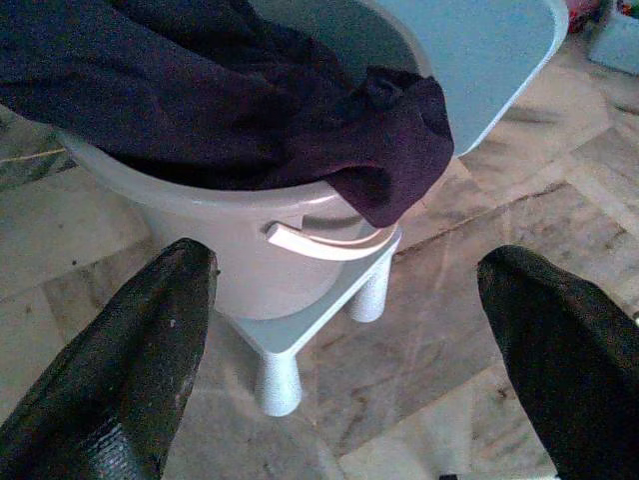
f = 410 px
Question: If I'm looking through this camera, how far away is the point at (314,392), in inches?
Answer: 30.8

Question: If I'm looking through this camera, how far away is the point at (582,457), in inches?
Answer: 2.7

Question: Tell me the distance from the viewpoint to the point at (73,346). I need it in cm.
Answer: 6.3

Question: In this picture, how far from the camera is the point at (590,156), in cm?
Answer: 122.9

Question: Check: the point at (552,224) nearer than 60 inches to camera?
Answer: Yes

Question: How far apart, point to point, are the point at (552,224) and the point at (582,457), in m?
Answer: 1.161

